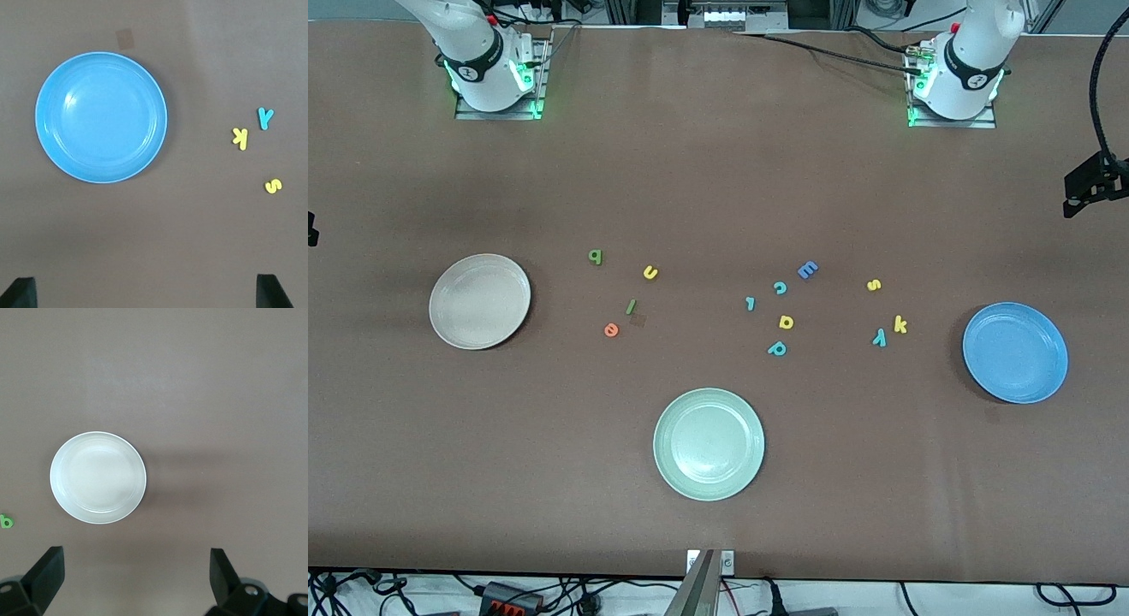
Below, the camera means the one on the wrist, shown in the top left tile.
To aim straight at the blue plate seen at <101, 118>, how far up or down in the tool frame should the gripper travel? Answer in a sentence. On the wrist cam picture, the blue plate seen at <101, 118> is away from where the fingers aim, vertically, by 0.063m up.
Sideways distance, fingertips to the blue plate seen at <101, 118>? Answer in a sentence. In the left-right direction, the blue plate seen at <101, 118> is displaced from the claw by 0.100m left.
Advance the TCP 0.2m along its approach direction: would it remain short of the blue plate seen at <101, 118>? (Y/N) Y
